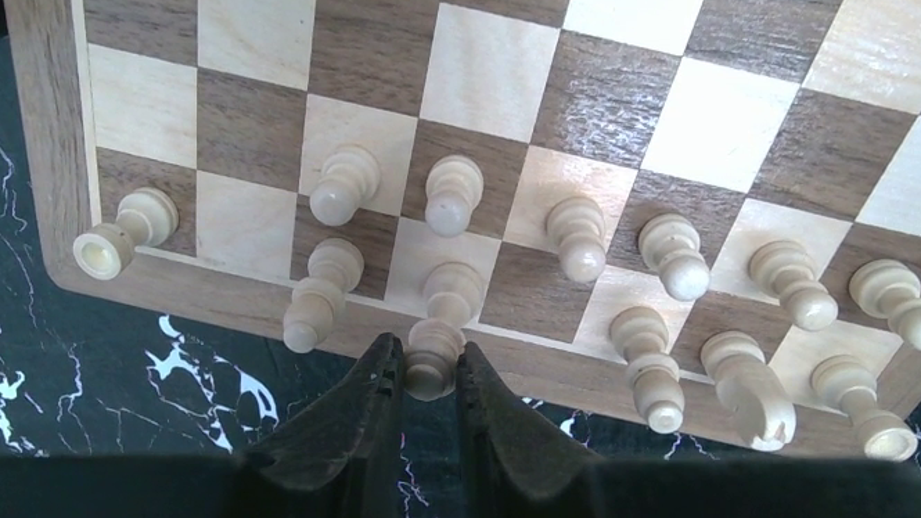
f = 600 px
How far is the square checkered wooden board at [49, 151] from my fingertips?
It's 13 cm.
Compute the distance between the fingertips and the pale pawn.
About 4 cm straight-line.
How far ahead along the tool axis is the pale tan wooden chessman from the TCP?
Roughly 2 cm ahead of the tips.
